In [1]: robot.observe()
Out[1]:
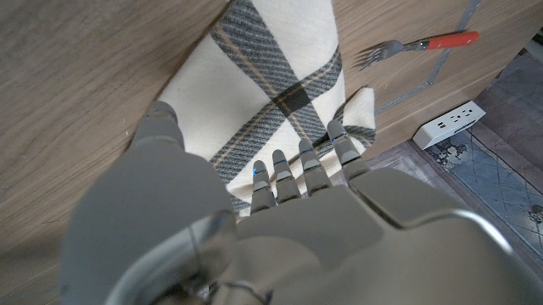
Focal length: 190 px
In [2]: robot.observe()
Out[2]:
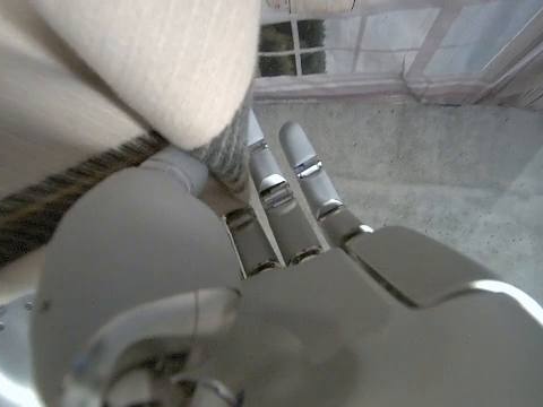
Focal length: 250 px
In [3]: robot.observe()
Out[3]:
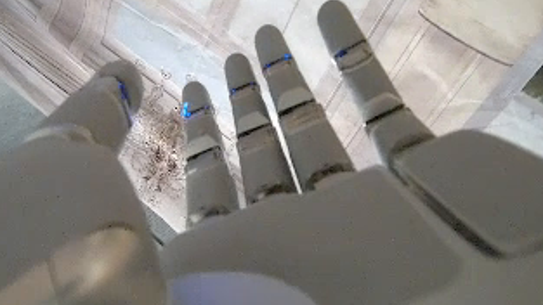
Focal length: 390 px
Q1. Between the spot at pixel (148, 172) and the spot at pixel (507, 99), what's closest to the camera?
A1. the spot at pixel (507, 99)

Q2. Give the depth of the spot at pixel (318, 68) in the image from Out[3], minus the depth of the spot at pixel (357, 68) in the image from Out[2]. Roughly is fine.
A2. -9 centimetres

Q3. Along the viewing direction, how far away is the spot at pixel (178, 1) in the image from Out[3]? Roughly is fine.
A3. 57 centimetres

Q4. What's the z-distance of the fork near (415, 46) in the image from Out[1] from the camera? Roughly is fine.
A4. 26 centimetres

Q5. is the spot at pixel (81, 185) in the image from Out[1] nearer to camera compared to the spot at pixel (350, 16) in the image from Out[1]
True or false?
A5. false

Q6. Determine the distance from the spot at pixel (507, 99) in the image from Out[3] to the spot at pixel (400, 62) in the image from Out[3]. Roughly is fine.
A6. 12 centimetres

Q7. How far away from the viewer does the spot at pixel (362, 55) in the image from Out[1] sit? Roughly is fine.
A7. 24 centimetres

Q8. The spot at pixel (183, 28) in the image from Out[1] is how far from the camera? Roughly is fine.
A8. 15 centimetres

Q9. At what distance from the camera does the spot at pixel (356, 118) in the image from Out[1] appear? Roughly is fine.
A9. 30 centimetres

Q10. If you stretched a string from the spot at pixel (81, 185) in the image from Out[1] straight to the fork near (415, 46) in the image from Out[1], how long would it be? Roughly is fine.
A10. 47 centimetres

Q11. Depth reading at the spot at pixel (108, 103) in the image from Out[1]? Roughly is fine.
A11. 17 centimetres

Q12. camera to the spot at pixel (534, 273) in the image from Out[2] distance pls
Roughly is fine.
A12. 69 centimetres

